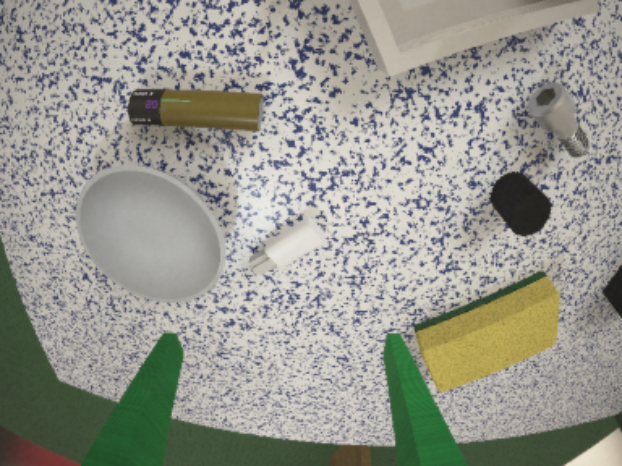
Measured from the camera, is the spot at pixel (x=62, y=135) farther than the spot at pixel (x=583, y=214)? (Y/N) N.
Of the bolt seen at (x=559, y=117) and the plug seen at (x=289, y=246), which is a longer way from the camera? Looks like the plug.
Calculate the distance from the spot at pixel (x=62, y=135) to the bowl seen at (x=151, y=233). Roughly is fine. Approximately 84 mm.
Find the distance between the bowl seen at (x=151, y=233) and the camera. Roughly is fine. About 202 mm from the camera.
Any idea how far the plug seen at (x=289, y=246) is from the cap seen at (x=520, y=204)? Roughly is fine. Around 130 mm.
